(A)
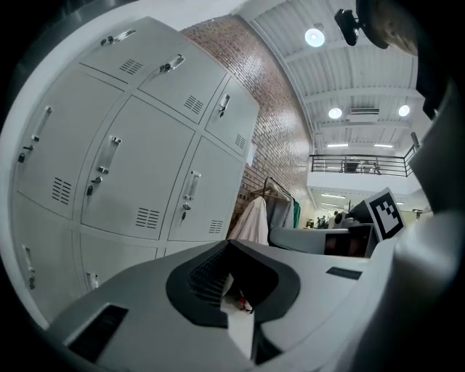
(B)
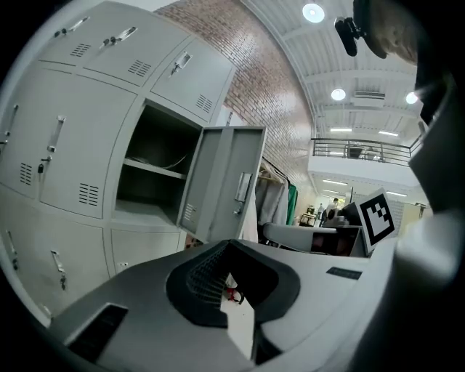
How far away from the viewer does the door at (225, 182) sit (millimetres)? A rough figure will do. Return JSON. {"answer_mm": 352}
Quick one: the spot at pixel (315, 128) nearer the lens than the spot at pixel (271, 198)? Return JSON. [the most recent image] {"answer": false}
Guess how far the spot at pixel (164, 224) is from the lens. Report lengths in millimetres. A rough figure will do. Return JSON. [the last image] {"answer_mm": 376}
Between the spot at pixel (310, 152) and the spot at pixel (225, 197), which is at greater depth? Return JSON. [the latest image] {"answer": "spot at pixel (310, 152)"}
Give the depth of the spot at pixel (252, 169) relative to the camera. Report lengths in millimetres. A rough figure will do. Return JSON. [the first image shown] {"answer_mm": 1340}
